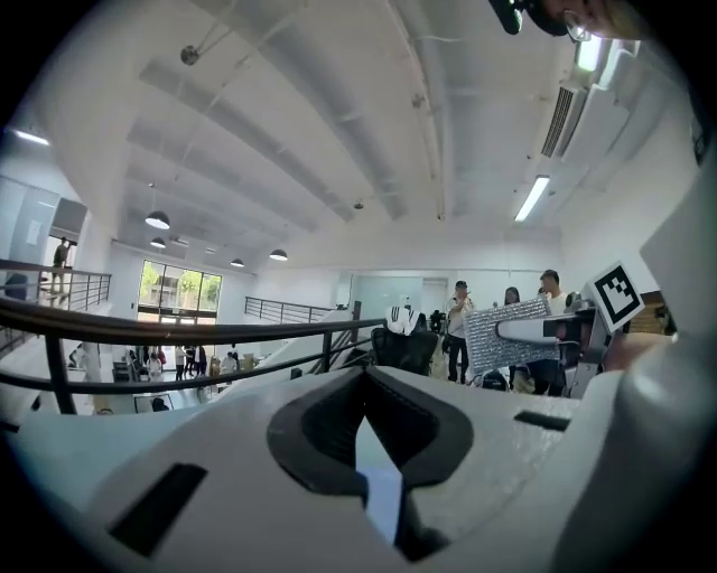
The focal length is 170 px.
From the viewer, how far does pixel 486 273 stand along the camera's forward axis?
3292 millimetres

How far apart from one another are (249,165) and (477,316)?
14.031 ft

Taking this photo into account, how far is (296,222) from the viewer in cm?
476.4

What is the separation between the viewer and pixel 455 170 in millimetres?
2403

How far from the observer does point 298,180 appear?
3127 mm

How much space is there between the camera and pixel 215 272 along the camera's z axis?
538.4 cm

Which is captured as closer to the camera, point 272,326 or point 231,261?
point 272,326

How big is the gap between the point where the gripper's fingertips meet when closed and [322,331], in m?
1.130

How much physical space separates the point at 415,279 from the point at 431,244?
1447 millimetres

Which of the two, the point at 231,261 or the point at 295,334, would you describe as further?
the point at 231,261

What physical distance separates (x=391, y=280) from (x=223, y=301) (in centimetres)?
658.4

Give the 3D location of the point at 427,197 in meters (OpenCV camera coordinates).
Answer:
(1.508, -1.934, 3.408)

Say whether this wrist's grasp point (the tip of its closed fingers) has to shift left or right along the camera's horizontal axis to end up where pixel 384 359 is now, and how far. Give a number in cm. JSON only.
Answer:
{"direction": "right", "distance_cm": 19.7}

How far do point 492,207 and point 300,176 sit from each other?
4249 millimetres

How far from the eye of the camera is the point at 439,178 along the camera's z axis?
250.7 cm

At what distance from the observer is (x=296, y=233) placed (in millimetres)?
5552

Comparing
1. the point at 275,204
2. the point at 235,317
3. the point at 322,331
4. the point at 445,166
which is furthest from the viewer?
the point at 235,317

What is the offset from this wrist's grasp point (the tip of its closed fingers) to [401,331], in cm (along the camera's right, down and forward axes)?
(29.0, 29.3, 105.6)

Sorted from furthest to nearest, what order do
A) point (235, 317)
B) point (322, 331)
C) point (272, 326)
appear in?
point (235, 317), point (322, 331), point (272, 326)

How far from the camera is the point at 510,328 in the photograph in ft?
0.551

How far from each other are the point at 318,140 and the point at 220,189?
9.124 feet

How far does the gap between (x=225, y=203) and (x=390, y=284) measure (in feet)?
17.762

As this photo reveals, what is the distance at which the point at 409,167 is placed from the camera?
2.669 m

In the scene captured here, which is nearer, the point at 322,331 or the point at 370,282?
the point at 322,331

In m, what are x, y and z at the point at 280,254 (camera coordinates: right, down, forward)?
(-2.187, -0.801, 4.380)

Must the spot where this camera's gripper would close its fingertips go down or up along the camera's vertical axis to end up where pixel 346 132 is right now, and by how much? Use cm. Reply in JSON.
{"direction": "up", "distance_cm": 239.5}

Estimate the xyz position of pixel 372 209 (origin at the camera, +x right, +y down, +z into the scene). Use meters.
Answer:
(0.335, -1.988, 4.326)
